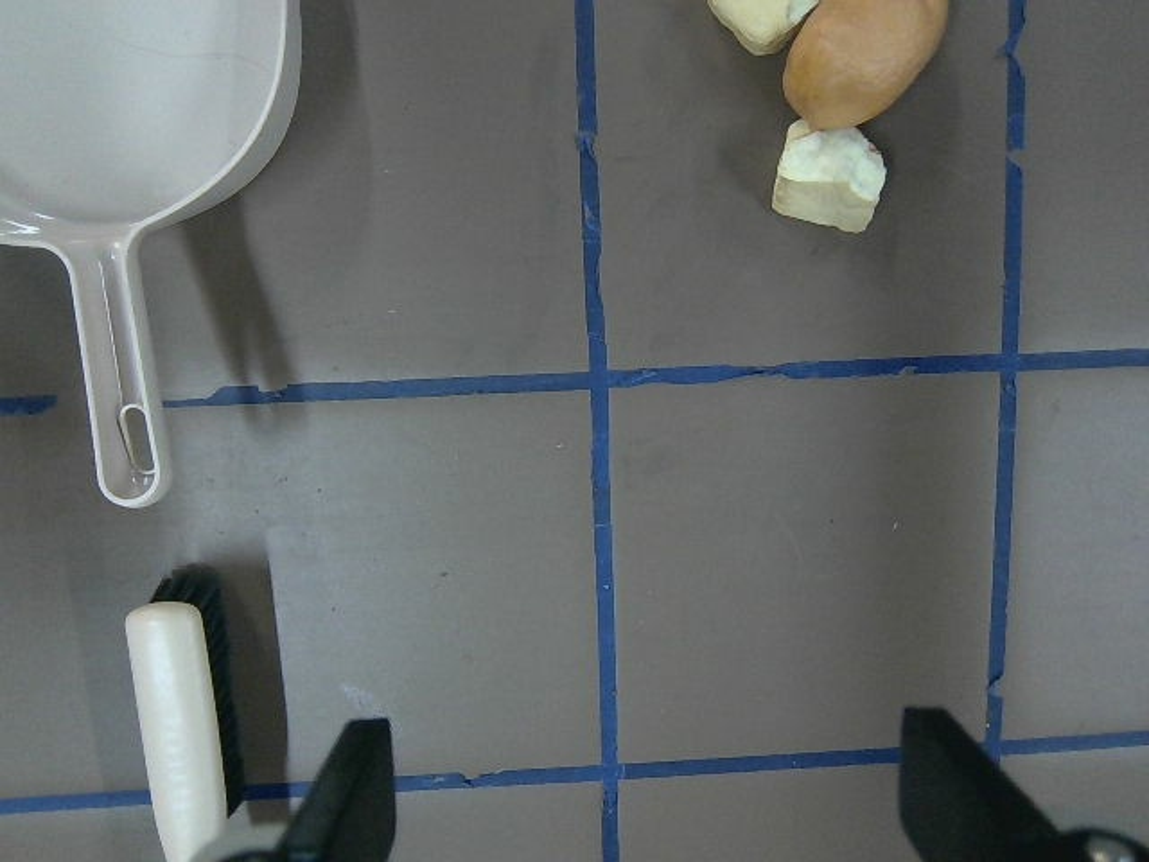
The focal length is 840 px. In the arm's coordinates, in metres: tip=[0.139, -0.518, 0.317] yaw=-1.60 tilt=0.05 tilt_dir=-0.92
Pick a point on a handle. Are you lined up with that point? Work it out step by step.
Handle: at (126, 408)
Where the gripper would land: (579, 487)
Offset right in the image ≈ -0.215 m
Offset up in the image ≈ 0.054 m
Image right, in the arm's axes = (cos(yaw), sin(yaw)) = (cos(-1.60), sin(-1.60)) = (-0.029, -1.000)
Image up, in the arm's axes = (-sin(yaw), cos(yaw)) = (1.000, -0.029)
Move = offset right × image right + offset up × image up = -0.215 × (-0.029, -1.000) + 0.054 × (1.000, -0.029) = (0.060, 0.213) m
Target = tip + move = (0.139, -0.518) + (0.060, 0.213) = (0.199, -0.305) m
Length of the move = √(0.060² + 0.213²) = 0.221 m
Lined up (within 0.02 m)? 0.221 ≥ 0.02, so no
